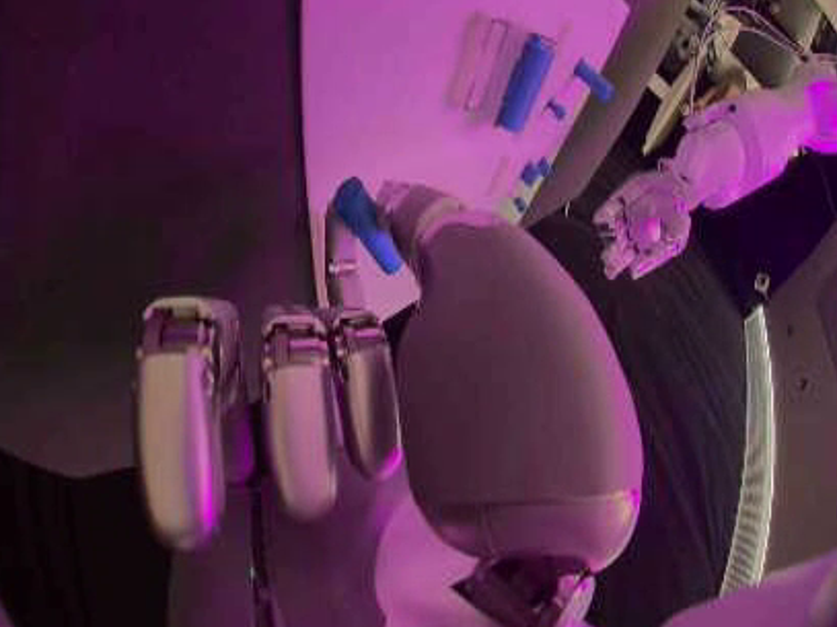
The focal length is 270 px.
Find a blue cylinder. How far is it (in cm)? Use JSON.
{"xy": [533, 62], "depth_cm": 16.1}
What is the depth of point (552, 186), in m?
0.478
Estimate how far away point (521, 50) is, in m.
0.164
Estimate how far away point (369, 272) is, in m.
0.274
